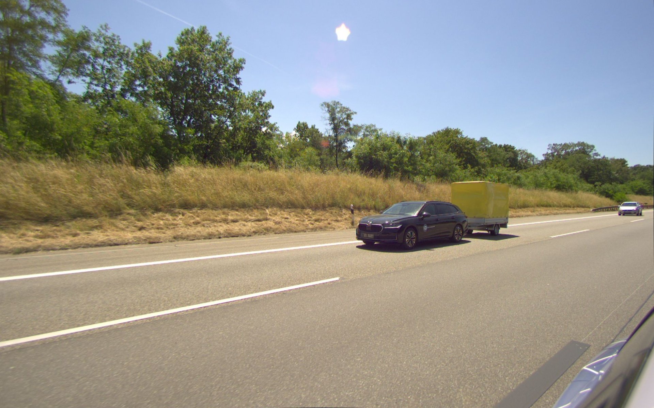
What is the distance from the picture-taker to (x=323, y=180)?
67.5 ft

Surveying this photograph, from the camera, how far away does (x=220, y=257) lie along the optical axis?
28.2ft

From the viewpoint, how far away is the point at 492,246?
1055cm

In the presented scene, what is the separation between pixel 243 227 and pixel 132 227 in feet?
12.9

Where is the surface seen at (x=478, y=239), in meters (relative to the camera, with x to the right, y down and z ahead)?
(5.71, 1.39, 12.44)

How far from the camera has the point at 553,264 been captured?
25.4 feet

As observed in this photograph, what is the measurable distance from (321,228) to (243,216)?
366 cm

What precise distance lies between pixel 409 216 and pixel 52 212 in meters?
11.6

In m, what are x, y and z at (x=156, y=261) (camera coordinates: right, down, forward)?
(-4.11, 1.46, 8.37)

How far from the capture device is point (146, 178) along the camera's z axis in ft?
46.3

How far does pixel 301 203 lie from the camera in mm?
17825

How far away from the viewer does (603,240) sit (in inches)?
478

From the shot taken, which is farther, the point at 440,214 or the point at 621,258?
the point at 440,214

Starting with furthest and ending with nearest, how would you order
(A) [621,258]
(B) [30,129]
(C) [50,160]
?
(B) [30,129] > (C) [50,160] > (A) [621,258]

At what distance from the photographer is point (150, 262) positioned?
323 inches

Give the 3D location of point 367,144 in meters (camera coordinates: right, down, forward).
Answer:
(3.56, -4.22, 26.70)

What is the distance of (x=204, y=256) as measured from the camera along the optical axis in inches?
358

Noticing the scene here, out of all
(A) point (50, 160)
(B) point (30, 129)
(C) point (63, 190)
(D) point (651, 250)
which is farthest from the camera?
(B) point (30, 129)

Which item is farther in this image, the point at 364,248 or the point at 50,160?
the point at 50,160

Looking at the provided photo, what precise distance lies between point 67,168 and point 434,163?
30.7 meters

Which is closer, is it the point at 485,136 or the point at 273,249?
the point at 273,249

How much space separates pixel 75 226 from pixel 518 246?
14.3 meters

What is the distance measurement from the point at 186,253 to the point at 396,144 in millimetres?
24197
